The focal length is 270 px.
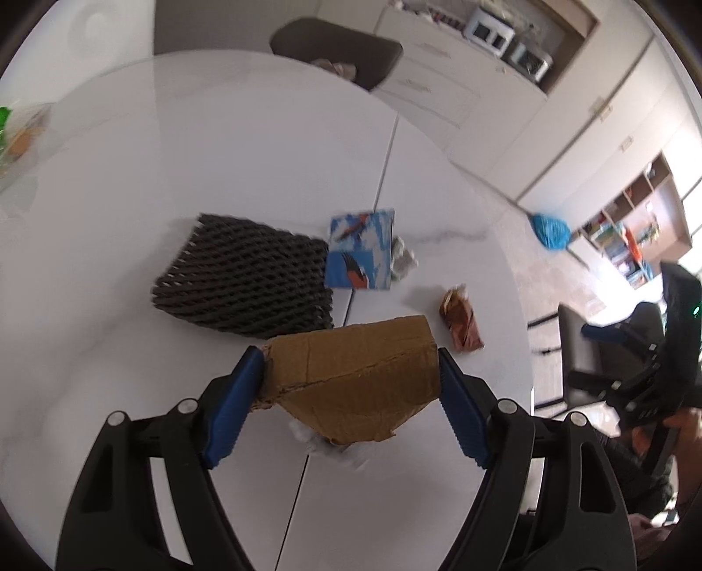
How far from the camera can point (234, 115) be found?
302 mm

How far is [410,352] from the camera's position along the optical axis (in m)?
0.102

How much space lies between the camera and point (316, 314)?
0.196 m

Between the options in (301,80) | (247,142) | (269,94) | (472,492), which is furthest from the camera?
(301,80)

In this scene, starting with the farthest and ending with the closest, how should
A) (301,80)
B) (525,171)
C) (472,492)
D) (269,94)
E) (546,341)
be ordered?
(525,171) → (546,341) → (301,80) → (269,94) → (472,492)

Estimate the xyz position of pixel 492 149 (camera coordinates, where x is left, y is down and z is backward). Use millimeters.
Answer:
(-1083, -1009, -1588)

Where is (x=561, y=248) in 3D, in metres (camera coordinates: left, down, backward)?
(-1.931, -0.344, -1.824)

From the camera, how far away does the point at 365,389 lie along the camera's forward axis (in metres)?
0.097

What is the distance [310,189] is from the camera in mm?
272

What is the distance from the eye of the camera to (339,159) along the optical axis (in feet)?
1.014

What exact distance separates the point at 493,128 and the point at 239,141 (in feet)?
6.200

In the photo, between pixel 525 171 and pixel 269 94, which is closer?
pixel 269 94

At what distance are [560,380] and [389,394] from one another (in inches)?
75.45

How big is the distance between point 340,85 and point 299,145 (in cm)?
26.3

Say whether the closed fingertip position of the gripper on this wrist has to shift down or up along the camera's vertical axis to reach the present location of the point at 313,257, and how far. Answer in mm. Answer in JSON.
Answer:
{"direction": "up", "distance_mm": 58}

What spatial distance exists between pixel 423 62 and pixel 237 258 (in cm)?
180.0

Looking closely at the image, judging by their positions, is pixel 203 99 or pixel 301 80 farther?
pixel 301 80

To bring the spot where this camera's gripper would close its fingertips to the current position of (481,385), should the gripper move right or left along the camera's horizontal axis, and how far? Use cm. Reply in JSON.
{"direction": "right", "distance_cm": 4.8}

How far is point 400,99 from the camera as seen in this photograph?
1.485 metres

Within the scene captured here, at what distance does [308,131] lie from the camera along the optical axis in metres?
0.322

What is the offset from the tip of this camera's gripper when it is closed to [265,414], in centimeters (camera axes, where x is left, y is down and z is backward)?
(5.6, 5.4, -3.8)

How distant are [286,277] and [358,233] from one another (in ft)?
0.209

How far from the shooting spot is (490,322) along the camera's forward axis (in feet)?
0.870

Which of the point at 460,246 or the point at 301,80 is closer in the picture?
the point at 460,246

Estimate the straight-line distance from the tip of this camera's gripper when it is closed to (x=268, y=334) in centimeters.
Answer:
7.2

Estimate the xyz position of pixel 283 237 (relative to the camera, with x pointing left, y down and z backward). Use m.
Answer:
(0.050, -0.041, -0.215)

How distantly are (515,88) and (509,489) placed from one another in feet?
6.593
